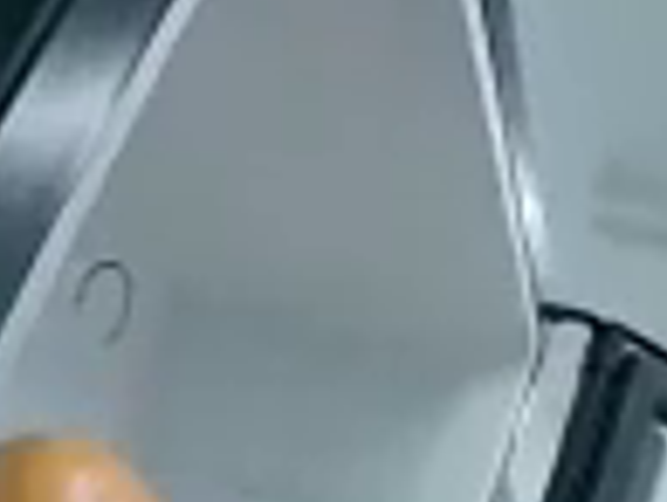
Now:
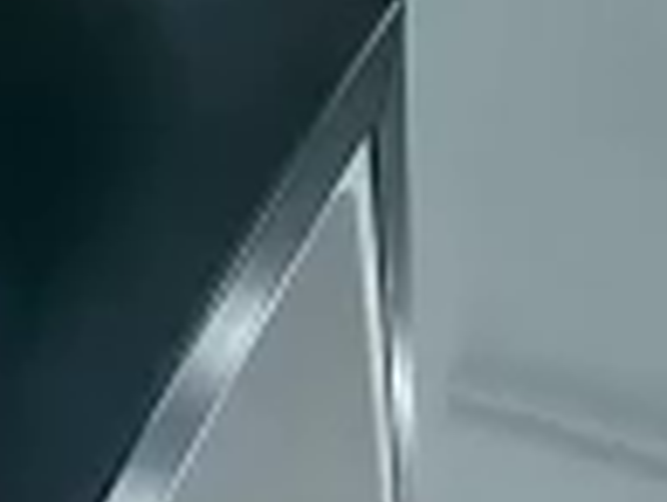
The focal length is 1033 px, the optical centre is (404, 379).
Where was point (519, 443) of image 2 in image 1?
out of view
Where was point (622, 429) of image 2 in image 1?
out of view
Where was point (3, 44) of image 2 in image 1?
out of view
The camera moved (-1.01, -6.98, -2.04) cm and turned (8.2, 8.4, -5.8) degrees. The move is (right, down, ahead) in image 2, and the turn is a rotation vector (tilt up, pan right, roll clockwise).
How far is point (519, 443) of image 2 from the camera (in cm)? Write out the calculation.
Same point in image 1: out of view, so can't triangulate
Depth ≈ 482.8 cm
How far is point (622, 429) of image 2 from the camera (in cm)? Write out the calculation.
Same point in image 1: out of view, so can't triangulate
Depth ≈ 454.1 cm
